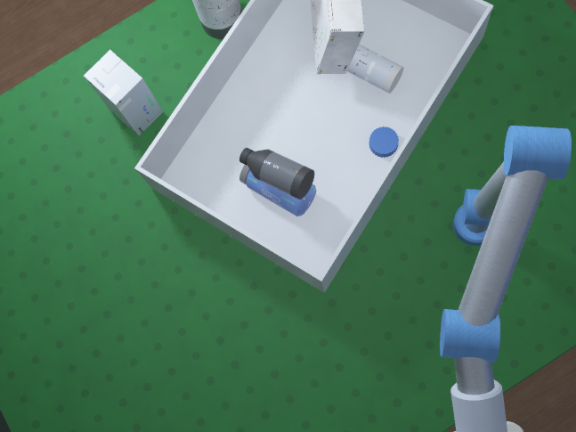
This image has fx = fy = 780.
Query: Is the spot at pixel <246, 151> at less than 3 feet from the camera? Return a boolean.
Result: False
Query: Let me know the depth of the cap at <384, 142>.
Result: Roughly 4.9 feet from the viewpoint.
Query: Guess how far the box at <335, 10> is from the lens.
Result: Its depth is about 4.4 feet.
